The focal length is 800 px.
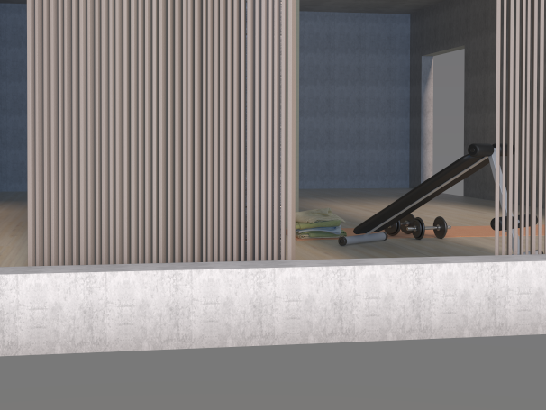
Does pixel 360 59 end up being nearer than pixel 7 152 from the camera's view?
No

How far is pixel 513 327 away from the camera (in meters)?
3.47

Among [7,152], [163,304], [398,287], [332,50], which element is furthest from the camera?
[332,50]

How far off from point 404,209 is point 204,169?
269 cm

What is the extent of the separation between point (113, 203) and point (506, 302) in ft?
5.56

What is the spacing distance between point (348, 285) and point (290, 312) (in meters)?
0.26

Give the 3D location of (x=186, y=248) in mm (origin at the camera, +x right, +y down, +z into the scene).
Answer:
(-362, 182, 3363)

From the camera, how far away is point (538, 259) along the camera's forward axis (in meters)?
3.51

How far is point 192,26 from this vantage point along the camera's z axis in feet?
10.8

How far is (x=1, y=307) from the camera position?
3.00 meters

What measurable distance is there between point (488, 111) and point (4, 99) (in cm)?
678

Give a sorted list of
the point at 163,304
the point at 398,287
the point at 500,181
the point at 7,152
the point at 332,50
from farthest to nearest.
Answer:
the point at 332,50, the point at 7,152, the point at 500,181, the point at 398,287, the point at 163,304

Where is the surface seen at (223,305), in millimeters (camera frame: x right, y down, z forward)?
(-196, 398, 3188)

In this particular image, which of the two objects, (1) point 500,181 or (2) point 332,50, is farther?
(2) point 332,50

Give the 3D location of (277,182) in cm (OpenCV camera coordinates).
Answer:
(2, -10, 343)

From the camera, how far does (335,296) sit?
329cm

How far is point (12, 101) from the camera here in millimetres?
11461

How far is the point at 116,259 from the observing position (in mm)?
3284

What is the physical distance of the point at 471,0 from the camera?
1070 centimetres

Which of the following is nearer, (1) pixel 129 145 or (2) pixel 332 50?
(1) pixel 129 145

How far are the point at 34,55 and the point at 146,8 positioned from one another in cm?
49

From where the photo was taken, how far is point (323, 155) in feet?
41.3

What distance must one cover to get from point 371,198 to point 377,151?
2.38m
